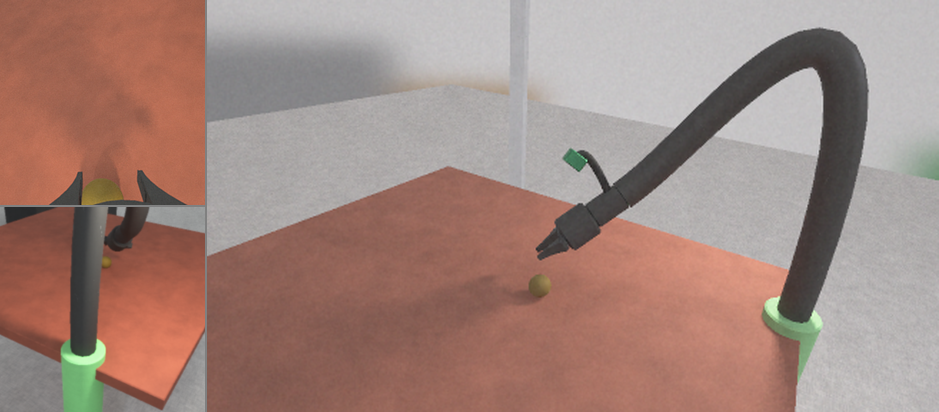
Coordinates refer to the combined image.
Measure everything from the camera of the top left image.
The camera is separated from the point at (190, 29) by 32.0 centimeters.
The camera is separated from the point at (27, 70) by 35.4 centimeters.
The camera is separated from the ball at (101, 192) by 17.8 centimeters.
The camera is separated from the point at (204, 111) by 24.1 centimeters.
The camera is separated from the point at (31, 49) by 38.4 centimeters.
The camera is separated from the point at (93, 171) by 23.0 centimeters.
